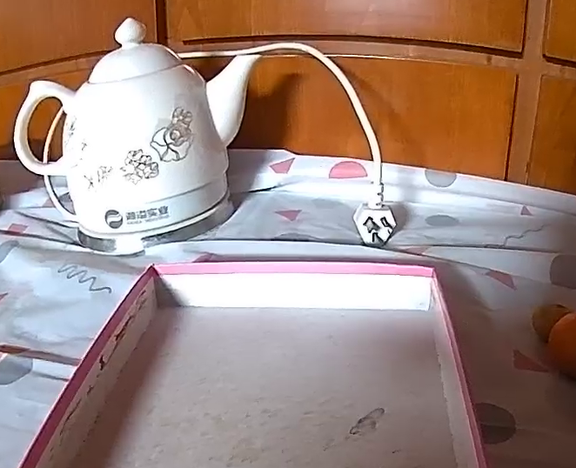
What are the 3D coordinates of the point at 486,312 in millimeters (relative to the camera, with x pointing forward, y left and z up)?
(341, -134, -50)

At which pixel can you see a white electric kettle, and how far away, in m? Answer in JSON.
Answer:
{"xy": [135, 151], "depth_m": 0.428}

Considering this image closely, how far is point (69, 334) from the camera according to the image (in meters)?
0.338

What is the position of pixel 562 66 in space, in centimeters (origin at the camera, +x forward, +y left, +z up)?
(47.1, -26.4, 18.4)

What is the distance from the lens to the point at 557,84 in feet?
1.568

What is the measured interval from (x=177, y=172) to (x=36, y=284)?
0.148 metres

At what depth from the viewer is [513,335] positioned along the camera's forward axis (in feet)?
1.042

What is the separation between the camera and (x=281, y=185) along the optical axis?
0.548 metres

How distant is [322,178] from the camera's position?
1.749 feet

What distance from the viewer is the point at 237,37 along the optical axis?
1.823ft

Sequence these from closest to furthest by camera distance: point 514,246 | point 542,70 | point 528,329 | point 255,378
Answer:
1. point 255,378
2. point 528,329
3. point 514,246
4. point 542,70

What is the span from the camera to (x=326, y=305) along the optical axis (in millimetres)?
344

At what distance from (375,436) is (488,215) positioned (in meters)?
0.319

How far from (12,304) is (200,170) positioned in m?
0.192

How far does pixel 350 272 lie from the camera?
33.8 centimetres

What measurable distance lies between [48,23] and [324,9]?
350 millimetres

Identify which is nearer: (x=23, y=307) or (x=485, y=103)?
(x=23, y=307)

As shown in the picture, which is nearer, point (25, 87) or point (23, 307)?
point (23, 307)

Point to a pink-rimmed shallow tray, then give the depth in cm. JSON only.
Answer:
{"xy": [465, 425], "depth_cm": 21.1}
